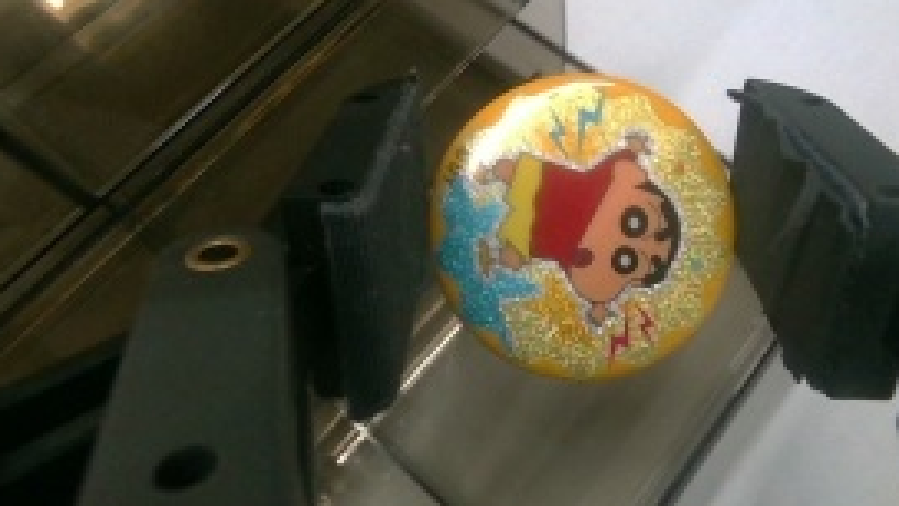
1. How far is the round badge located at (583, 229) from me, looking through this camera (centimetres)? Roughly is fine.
10 centimetres
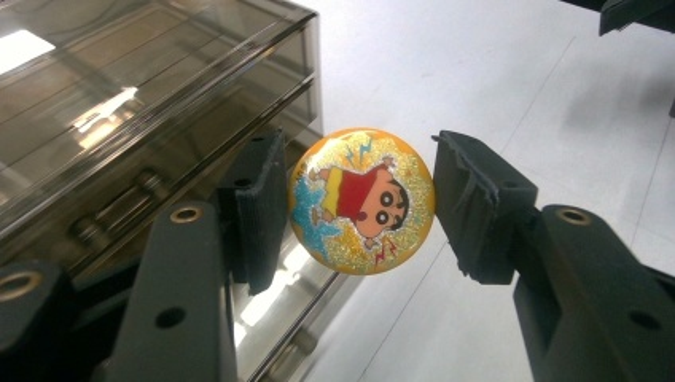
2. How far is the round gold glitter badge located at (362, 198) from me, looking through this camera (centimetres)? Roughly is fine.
10 centimetres
